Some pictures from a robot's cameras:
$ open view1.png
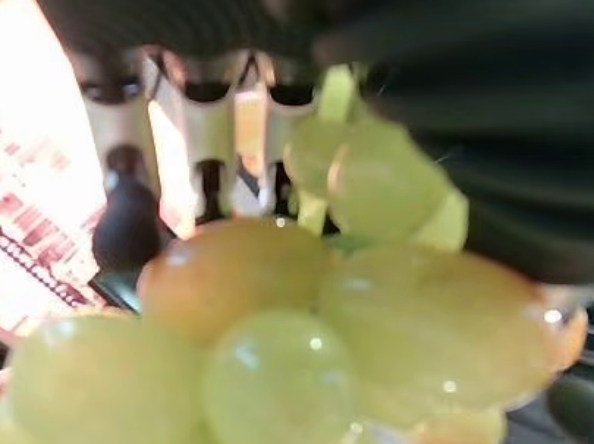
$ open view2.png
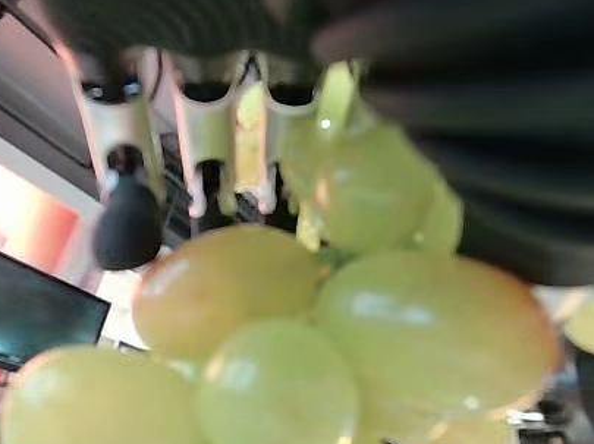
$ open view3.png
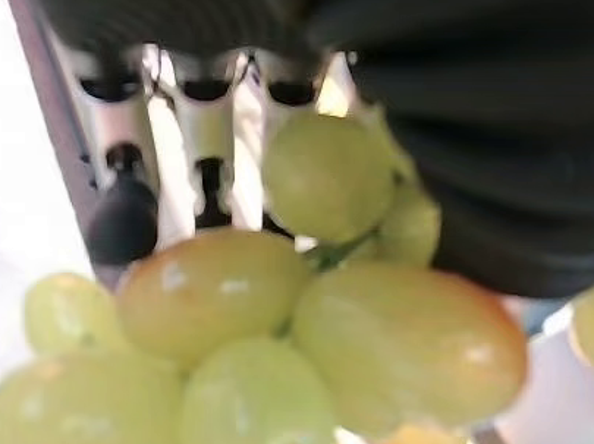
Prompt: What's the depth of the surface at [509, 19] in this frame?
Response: around 55 mm

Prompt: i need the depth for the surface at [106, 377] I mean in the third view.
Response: around 74 mm

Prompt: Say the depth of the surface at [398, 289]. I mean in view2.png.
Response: around 76 mm

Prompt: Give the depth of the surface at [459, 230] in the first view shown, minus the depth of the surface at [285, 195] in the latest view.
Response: -23 mm

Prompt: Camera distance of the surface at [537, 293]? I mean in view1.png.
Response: around 73 mm

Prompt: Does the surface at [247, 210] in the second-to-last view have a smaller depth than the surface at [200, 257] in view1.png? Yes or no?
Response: no

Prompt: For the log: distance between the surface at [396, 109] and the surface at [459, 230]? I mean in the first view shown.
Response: around 26 mm

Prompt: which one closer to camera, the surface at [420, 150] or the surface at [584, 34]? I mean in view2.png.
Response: the surface at [584, 34]

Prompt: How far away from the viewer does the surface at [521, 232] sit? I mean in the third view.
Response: around 70 mm

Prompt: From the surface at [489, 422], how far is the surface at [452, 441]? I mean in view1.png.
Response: around 8 mm

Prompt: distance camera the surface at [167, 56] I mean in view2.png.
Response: around 89 mm

